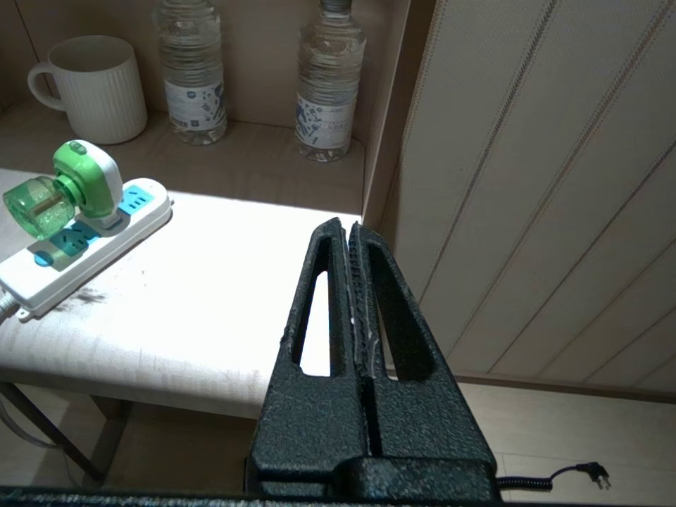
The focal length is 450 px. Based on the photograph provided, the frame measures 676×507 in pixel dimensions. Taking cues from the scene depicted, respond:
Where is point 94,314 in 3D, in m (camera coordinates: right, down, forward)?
(-0.230, 0.058, 0.413)

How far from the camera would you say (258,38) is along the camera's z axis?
1.812 ft

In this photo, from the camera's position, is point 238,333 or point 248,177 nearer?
point 238,333

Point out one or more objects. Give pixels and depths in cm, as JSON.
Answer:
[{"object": "white power strip", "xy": [88, 247], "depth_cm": 42.7}]

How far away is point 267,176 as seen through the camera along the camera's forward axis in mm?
571

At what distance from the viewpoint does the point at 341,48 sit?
499 mm

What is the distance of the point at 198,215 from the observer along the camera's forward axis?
504mm

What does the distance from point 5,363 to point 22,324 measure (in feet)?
0.123

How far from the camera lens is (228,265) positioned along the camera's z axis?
0.462m

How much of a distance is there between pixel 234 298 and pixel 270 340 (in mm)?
61

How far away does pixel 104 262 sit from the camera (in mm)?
440

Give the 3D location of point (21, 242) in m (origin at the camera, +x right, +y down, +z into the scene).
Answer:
(-0.337, -0.012, 0.459)

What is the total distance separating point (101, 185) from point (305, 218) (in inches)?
8.44

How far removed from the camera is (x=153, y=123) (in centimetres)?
62.4

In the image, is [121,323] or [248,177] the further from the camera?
[248,177]

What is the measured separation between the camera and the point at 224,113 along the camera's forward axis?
1.951ft

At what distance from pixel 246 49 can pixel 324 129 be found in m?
0.142
